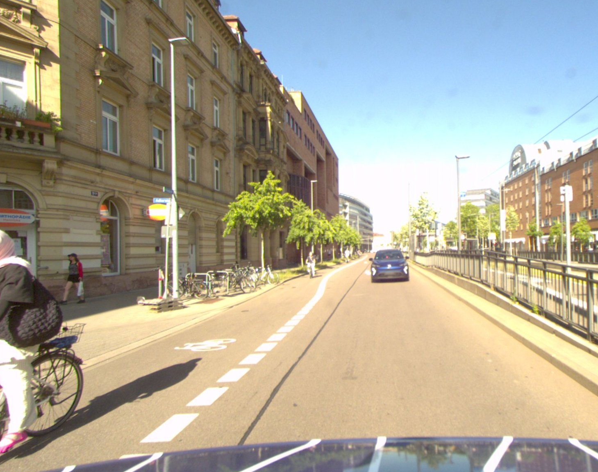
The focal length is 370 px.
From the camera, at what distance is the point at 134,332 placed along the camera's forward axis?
369 inches

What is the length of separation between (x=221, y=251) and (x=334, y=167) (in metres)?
50.7

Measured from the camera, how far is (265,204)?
22584 mm

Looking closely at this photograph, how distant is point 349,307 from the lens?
10709 millimetres

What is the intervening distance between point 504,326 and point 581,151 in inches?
2750

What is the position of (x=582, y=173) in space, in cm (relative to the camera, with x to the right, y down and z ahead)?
(4910, -1103, 5610)

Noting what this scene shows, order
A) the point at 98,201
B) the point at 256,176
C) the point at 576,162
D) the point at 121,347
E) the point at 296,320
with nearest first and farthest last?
1. the point at 121,347
2. the point at 296,320
3. the point at 98,201
4. the point at 256,176
5. the point at 576,162

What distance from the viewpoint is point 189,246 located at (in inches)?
835

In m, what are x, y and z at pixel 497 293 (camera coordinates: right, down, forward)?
(4.68, 1.35, 7.95)

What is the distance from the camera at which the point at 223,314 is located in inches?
449

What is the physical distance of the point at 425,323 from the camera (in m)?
7.75

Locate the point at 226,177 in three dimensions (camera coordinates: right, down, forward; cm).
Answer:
(-428, -373, 2601)

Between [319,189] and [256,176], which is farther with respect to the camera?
[319,189]

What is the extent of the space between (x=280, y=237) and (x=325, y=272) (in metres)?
7.11

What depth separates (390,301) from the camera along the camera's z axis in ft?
37.1

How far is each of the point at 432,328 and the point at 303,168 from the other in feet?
138

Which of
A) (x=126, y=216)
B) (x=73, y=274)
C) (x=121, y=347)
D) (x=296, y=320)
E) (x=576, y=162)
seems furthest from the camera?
(x=576, y=162)

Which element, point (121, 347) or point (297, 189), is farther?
point (297, 189)

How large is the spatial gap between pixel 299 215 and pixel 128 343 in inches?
927

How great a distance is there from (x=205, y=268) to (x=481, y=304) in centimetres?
1694

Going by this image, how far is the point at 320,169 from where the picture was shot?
211ft

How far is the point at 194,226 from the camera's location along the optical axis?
2253cm

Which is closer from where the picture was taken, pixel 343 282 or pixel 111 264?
pixel 111 264
